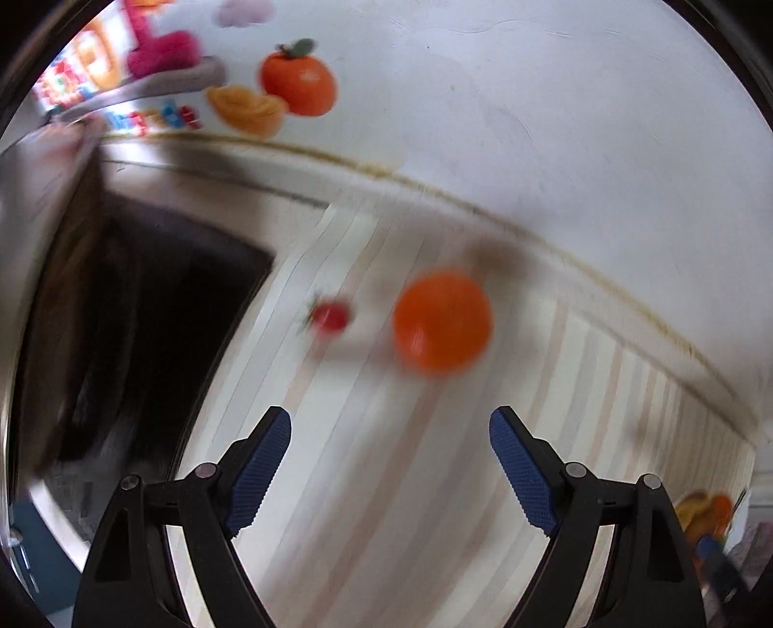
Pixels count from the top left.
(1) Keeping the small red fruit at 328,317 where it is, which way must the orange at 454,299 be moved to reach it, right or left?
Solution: left
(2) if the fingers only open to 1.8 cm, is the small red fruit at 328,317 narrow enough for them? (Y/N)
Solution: N.
